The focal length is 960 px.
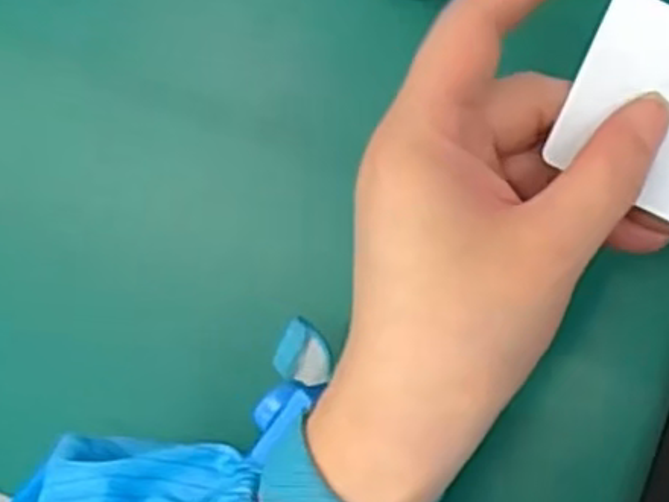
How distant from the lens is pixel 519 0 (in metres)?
0.241

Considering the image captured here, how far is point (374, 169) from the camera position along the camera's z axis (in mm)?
243

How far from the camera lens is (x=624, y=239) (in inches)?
10.41

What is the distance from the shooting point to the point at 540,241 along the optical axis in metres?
0.234
